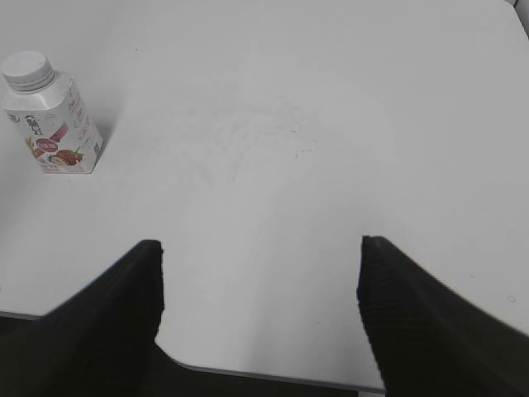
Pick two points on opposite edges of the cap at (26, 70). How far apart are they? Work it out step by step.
True size ≈ 3.8 cm
Opposite edges: (8, 82), (46, 59)
Size in pixels = √((46 - 8)² + (82 - 59)²) = 44 px
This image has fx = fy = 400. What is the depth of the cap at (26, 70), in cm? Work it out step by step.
Distance from the camera = focal length · true size / size in pixels = 400 · 3.8 / 44 = 34.5 cm
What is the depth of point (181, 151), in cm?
46.1
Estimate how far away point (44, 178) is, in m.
0.441
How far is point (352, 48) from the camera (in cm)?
57.0
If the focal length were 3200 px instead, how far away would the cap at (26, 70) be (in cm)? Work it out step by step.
Distance from the camera = focal length · true size / size in pixels = 3200 · 3.8 / 44 = 276.4 cm
